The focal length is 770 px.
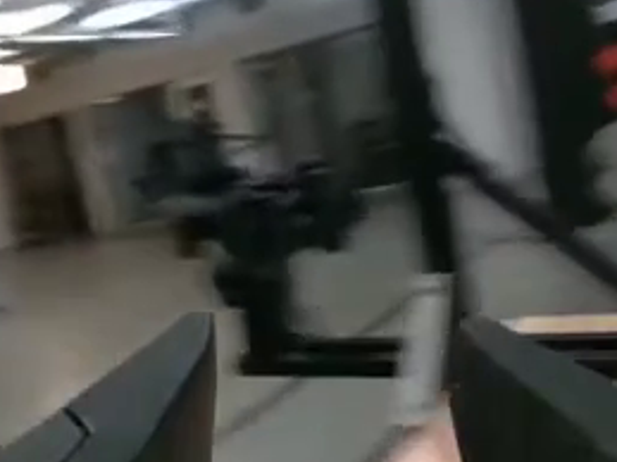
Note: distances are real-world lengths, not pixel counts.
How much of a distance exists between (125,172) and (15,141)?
2.509 ft

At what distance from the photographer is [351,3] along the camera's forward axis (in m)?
4.45

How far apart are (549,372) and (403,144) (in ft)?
2.15

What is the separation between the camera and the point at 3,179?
4880 mm

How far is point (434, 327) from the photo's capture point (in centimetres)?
72.8

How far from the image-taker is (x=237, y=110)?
4617mm

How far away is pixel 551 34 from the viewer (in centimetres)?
353.8

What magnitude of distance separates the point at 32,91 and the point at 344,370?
4.43 m

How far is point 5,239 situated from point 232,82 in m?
1.86

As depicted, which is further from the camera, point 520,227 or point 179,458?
point 520,227

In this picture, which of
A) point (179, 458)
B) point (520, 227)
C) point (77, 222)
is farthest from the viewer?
point (77, 222)

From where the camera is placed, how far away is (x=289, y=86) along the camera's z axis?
4552 mm

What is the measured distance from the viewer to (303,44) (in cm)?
451.4

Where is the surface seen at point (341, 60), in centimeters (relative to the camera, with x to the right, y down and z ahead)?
(18.3, -99.3, 448.6)

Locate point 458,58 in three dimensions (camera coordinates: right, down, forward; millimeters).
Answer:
(815, -953, 4285)

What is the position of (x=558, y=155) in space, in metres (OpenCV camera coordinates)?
(1.132, -0.345, 3.595)

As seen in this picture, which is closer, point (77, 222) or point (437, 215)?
point (437, 215)

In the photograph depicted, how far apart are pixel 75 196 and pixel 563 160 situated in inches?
115.90

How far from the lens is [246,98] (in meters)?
4.60

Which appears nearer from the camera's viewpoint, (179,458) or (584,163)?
(179,458)

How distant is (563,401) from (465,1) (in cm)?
441.5

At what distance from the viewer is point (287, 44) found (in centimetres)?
452.7

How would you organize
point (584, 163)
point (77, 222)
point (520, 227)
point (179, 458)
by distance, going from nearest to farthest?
point (179, 458)
point (520, 227)
point (584, 163)
point (77, 222)
